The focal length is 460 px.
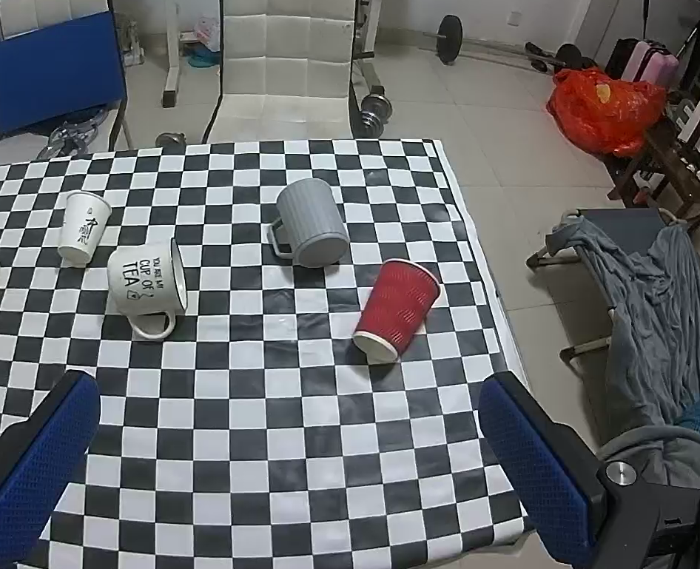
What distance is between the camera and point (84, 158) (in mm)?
704

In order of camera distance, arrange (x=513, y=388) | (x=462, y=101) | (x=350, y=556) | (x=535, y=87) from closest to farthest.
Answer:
(x=513, y=388) → (x=350, y=556) → (x=462, y=101) → (x=535, y=87)

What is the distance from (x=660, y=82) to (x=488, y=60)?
1134mm

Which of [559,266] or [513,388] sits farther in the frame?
[559,266]

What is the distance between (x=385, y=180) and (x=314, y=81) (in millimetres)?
721

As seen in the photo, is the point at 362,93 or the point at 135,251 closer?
the point at 135,251

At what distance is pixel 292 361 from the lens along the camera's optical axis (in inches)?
22.77

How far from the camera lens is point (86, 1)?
1024 mm

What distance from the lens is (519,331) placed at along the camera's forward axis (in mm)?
1546

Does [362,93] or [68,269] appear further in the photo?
[362,93]

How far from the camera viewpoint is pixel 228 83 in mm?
1280

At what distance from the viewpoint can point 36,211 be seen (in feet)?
2.061

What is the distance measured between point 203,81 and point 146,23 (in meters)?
0.562

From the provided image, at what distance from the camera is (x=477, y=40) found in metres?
2.554

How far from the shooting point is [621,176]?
208.3 centimetres

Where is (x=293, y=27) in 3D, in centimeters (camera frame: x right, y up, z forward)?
(-14.8, 74.6, 117.8)

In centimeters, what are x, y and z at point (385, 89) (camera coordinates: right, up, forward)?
(20.4, 99.0, 219.9)

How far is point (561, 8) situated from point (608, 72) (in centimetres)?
58.6

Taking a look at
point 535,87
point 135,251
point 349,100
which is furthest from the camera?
point 535,87

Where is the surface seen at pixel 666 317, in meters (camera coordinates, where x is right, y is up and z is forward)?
(1.161, -0.147, 1.380)

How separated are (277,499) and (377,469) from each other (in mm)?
123

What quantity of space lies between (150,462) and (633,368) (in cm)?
130.0

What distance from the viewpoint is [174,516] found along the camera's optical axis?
1.472 feet
